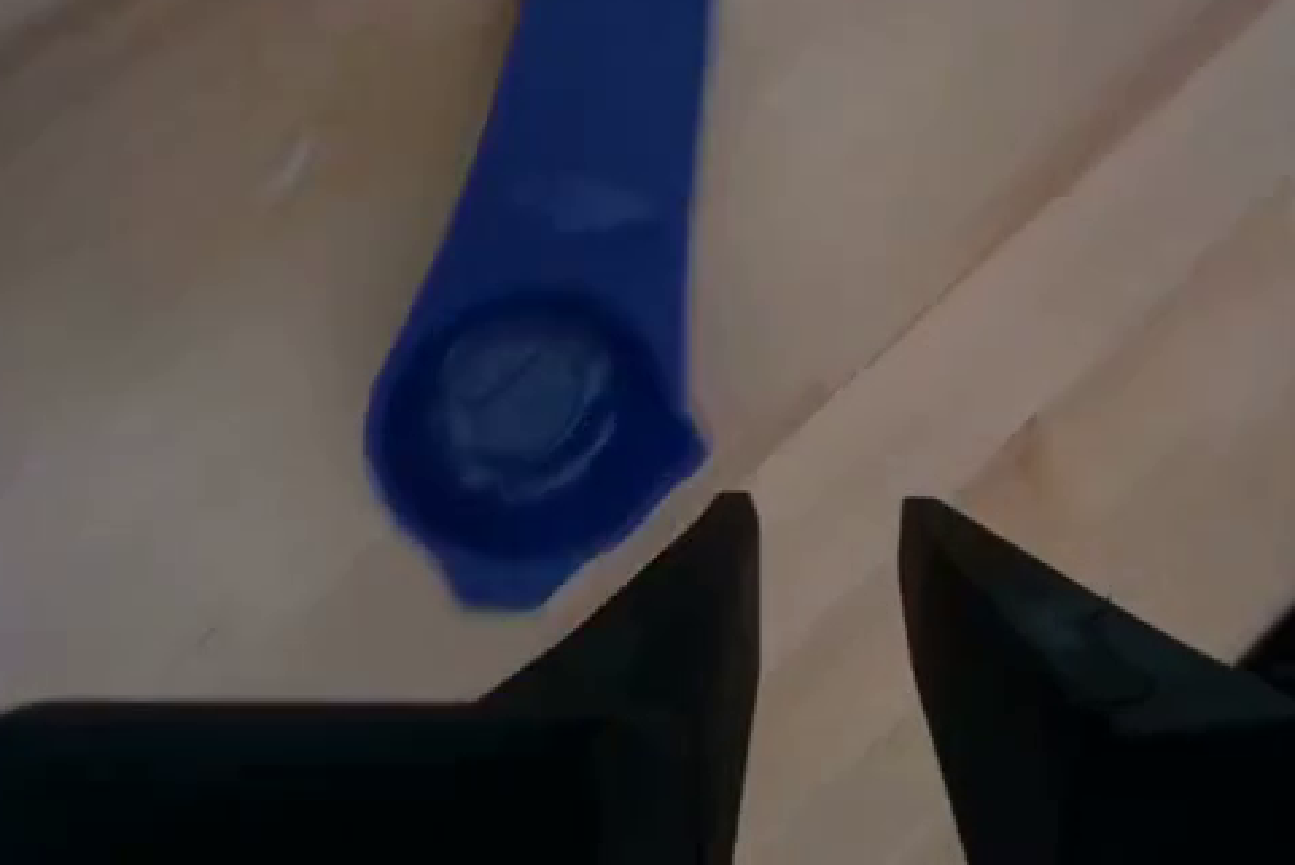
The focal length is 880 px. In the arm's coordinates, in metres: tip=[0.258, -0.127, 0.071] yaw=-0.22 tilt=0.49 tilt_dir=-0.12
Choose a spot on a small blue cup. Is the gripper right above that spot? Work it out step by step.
Small blue cup: at (531, 424)
Spot straight below the gripper: (643, 389)
Error right in the image ~ -0.022 m
Error up in the image ~ -0.004 m
Image right, in the arm's axes = (cos(yaw), sin(yaw)) = (cos(-0.22), sin(-0.22)) = (0.976, -0.218)
Image up, in the arm's axes = (-sin(yaw), cos(yaw)) = (0.218, 0.976)
Move = error right * image right + error up * image up = -0.022 * (0.976, -0.218) + (-0.004) * (0.218, 0.976) = (-0.022, 0.001) m
New position = tip + move = (0.258, -0.127) + (-0.022, 0.001) = (0.236, -0.126) m
Distance to move = sqrt((-0.022)**2 + 0.001**2) = 0.022 m
Lined up (within 0.02 m)? 0.022 >= 0.02, so no
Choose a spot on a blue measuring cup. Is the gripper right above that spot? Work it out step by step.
Blue measuring cup: at (542, 357)
Spot straight below the gripper: (643, 389)
Error right in the image ~ -0.018 m
Error up in the image ~ 0.009 m
Image right, in the arm's axes = (cos(yaw), sin(yaw)) = (cos(-0.22), sin(-0.22)) = (0.976, -0.218)
Image up, in the arm's axes = (-sin(yaw), cos(yaw)) = (0.218, 0.976)
Move = error right * image right + error up * image up = -0.018 * (0.976, -0.218) + 0.009 * (0.218, 0.976) = (-0.016, 0.013) m
New position = tip + move = (0.258, -0.127) + (-0.016, 0.013) = (0.242, -0.114) m
Distance to move = sqrt((-0.016)**2 + 0.013**2) = 0.021 m
Lined up (within 0.02 m)? 0.021 >= 0.02, so no
